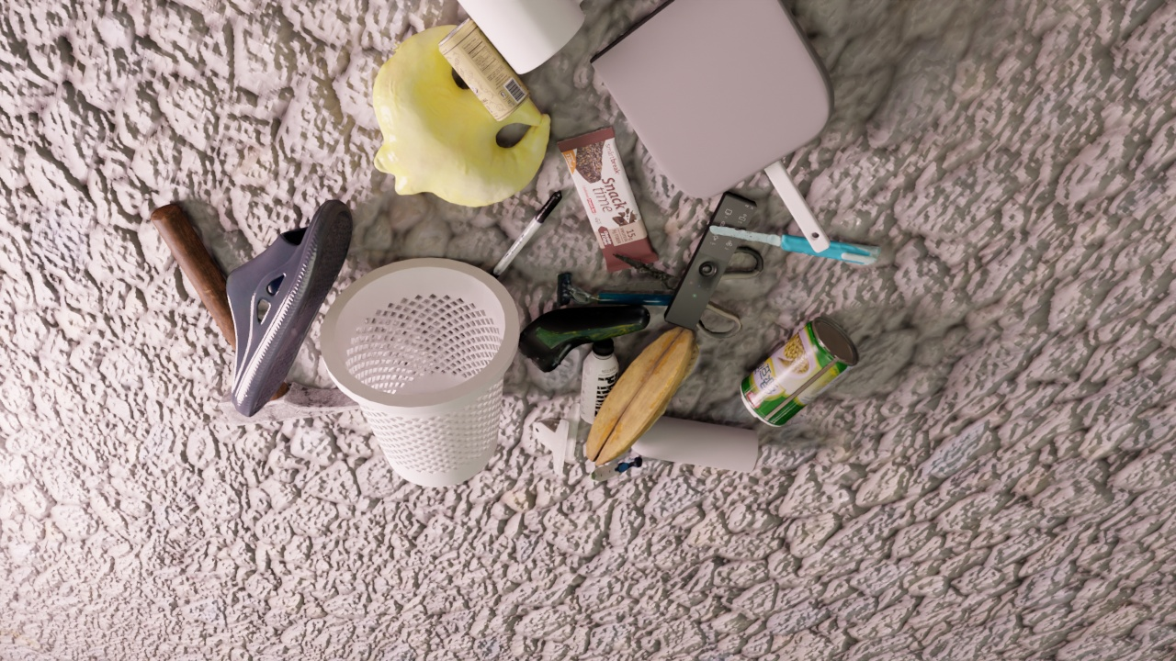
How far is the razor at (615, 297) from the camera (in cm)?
90.4
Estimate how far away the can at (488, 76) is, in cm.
71.4
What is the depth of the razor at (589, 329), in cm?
90.8
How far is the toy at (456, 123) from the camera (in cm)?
76.6
